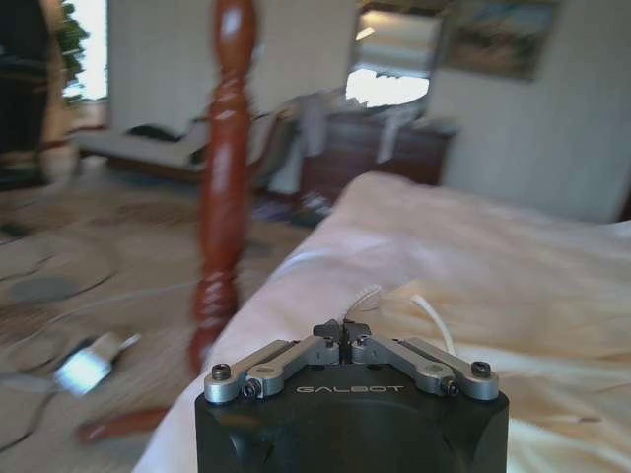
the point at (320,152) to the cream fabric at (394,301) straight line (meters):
2.78
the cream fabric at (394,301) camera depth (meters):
0.50
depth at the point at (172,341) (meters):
1.39
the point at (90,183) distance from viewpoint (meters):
3.27
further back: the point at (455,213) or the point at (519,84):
point at (519,84)
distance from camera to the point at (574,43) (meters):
3.09
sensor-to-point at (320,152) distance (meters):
3.16
